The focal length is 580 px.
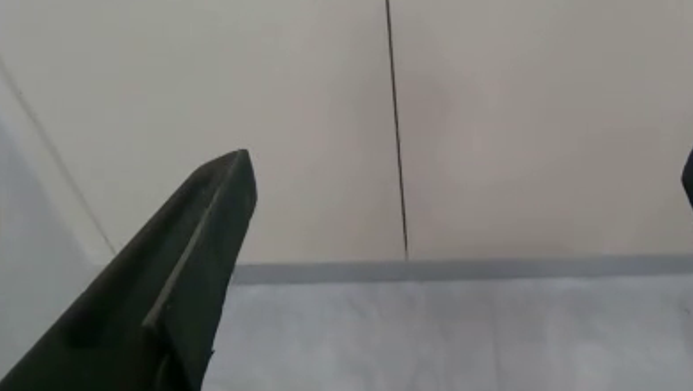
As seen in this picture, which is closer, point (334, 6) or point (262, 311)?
point (334, 6)

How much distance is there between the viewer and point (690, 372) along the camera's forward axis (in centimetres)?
72.8

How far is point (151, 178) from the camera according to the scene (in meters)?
0.72

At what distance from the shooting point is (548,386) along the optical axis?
0.74 m

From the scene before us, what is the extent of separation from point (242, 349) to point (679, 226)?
2.039ft

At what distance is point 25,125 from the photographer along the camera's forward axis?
0.68m

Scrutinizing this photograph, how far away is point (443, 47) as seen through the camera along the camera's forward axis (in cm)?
57.4

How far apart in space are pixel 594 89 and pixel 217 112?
1.326 ft

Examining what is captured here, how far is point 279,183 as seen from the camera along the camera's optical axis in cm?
71.6

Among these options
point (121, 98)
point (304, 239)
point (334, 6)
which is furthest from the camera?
point (304, 239)

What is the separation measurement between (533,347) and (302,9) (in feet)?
1.78

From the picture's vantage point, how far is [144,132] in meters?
0.68

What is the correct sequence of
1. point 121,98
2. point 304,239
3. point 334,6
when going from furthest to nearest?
point 304,239
point 121,98
point 334,6

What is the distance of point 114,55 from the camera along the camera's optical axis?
613 millimetres

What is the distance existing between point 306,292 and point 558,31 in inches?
21.13

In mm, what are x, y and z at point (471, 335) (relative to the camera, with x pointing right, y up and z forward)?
(179, -199, 815)

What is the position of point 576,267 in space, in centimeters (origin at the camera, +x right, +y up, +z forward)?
(35.3, -11.1, 85.8)

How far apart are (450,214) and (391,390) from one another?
0.811ft

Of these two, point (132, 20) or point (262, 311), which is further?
point (262, 311)

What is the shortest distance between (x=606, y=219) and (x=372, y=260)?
0.32 metres

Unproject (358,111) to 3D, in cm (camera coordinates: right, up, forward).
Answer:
(1.4, 9.1, 63.6)

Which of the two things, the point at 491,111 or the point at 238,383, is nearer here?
the point at 491,111

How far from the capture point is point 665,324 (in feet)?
2.58
